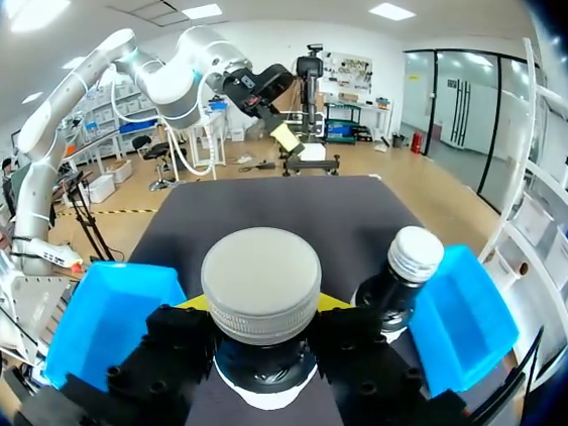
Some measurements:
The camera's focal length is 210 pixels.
the spot at pixel column 136, row 229 z-depth: 158 cm
the cap near column 260, row 283 depth value: 8 cm
the spot at pixel column 450, row 288 vs the spot at pixel column 287, row 63 farther: the spot at pixel column 287, row 63
larger camera distance the spot at pixel column 95, row 202 or the spot at pixel column 344, row 120: the spot at pixel column 344, row 120
farthest of the spot at pixel column 363, row 250 and the spot at pixel column 106, row 216: the spot at pixel column 106, row 216
d(the spot at pixel column 287, row 63, the cap near column 260, row 283): 438 cm
